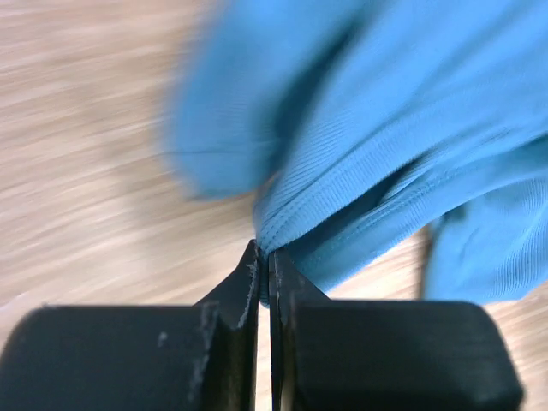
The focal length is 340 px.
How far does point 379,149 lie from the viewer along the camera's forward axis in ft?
0.531

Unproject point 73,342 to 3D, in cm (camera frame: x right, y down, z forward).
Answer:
(-1.9, 1.3, 3.1)

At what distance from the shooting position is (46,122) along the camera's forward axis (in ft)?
0.543

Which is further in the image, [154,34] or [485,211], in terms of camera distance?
[485,211]

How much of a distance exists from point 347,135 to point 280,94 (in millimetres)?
48

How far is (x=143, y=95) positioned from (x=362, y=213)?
0.421 feet

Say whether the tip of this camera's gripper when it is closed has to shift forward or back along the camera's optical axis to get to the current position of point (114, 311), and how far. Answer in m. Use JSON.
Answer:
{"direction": "back", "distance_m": 0.116}

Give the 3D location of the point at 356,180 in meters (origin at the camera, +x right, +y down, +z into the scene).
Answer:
(0.038, -0.013, 0.157)

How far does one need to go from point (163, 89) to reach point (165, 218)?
2.74 inches

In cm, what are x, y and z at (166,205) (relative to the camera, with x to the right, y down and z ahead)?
(-6.1, -0.1, 18.8)

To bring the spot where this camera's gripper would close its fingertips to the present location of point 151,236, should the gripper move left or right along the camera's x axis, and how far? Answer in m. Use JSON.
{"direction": "left", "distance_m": 0.067}

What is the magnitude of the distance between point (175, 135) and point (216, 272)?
0.276 ft

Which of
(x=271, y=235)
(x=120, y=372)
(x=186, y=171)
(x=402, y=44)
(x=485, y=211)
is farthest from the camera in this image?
(x=485, y=211)

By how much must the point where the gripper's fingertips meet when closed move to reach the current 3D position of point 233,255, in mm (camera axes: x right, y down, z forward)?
(-22, 11, 55)

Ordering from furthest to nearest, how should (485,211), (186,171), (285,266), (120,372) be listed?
(485,211) → (186,171) → (285,266) → (120,372)

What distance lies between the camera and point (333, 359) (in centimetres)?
3.0

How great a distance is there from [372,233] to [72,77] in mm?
169

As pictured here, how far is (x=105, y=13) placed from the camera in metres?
0.158

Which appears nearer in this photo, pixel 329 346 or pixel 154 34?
pixel 329 346

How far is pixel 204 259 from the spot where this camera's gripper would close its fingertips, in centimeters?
6.6

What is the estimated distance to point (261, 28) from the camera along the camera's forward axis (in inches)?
6.68

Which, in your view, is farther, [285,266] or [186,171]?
[186,171]

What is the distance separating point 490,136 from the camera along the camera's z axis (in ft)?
0.614

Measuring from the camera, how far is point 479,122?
0.598 ft

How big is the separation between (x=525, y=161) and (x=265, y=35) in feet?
0.562

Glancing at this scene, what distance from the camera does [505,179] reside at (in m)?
0.199

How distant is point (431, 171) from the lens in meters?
0.183
